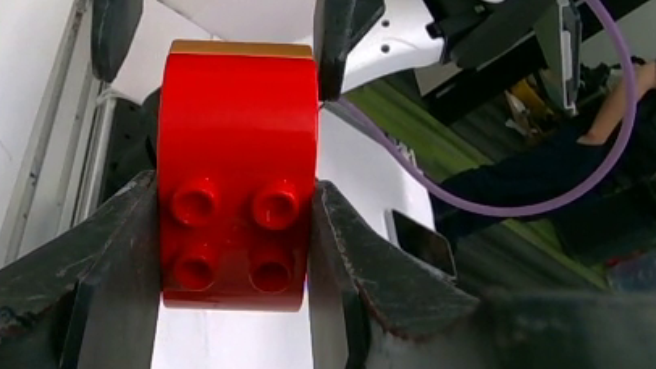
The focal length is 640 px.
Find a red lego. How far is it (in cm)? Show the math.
Location: (236, 161)
Edge pixels: (231, 308), (240, 45)
Apparent size = sqrt((240 - 231)^2 + (308 - 45)^2) = 263 px
Actual size ≈ 5.8 cm
Depth = focal length * actual size / apparent size = 640 * 5.8 / 263 = 14.1 cm
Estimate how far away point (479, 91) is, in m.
3.72
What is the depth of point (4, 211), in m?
0.52
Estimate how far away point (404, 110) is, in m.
3.46
